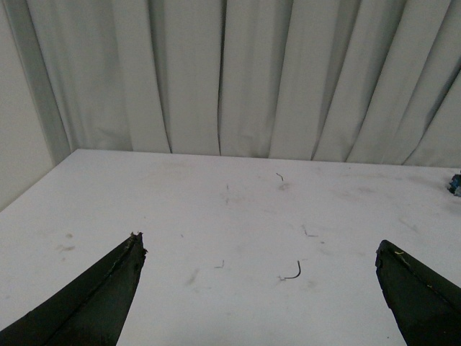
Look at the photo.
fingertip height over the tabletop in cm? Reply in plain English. To bring its tips level with the tabletop, the hand must descend 25.8 cm.
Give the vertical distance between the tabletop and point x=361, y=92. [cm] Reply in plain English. Relative to the tabletop, the height of point x=361, y=92 is 18.1 cm.
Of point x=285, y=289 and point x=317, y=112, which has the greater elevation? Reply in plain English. The one that's higher is point x=317, y=112.
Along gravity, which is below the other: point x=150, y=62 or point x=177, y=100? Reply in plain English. The one that's lower is point x=177, y=100.
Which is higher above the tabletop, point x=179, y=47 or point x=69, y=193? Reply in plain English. Of point x=179, y=47 and point x=69, y=193, point x=179, y=47 is higher.
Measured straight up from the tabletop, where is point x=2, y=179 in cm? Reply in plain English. Measured up from the tabletop, point x=2, y=179 is at 4.6 cm.
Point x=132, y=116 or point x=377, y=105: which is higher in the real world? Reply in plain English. Of point x=132, y=116 and point x=377, y=105, point x=377, y=105 is higher.
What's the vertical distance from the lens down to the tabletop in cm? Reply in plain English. The lens's height over the tabletop is 32.8 cm.
